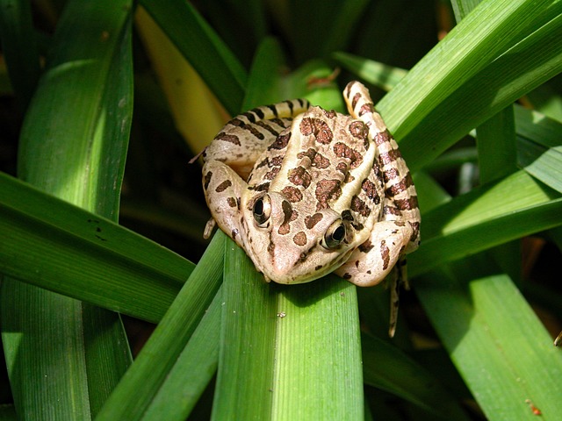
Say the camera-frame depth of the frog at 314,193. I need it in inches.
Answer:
approximately 6.2 inches
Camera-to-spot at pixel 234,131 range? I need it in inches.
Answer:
approximately 6.7 inches
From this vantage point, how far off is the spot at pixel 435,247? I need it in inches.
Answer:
approximately 6.4 inches
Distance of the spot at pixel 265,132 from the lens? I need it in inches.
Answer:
approximately 6.8 inches
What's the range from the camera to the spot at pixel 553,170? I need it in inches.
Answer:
approximately 6.3 inches
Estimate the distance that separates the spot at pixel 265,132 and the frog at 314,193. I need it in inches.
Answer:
approximately 0.9 inches
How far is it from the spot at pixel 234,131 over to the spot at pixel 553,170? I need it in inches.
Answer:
approximately 2.6 inches
